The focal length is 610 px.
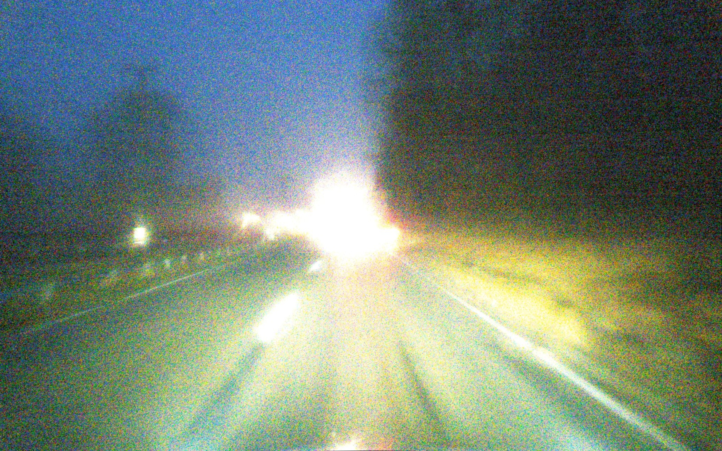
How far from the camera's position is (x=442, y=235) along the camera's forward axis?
110ft

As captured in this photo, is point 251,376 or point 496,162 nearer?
point 251,376

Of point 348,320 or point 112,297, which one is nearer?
point 348,320

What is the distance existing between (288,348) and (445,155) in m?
39.2

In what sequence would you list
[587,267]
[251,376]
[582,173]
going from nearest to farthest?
[251,376] < [587,267] < [582,173]

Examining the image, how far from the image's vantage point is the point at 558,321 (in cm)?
848

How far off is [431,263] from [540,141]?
20.8 ft

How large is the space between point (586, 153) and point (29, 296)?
15200 mm

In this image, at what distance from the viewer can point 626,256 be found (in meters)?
14.2

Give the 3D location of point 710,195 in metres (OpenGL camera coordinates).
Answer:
(6.79, 0.50, -11.99)

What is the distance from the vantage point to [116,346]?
7.64 m

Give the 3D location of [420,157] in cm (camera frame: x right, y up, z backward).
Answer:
(420, 479, -4767)

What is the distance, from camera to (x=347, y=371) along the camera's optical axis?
6683mm

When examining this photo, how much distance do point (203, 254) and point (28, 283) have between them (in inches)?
551

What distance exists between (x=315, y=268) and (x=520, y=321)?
11438mm

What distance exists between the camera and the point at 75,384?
5.88 meters

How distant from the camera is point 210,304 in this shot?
1147cm

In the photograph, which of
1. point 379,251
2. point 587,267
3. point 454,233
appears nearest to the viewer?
point 587,267

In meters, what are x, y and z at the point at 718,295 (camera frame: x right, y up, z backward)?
(5.05, -1.01, -8.73)

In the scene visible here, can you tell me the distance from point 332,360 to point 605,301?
5491 mm

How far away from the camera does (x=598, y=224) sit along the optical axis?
55.7 feet

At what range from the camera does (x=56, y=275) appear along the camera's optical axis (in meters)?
11.3

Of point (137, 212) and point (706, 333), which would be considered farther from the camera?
point (137, 212)
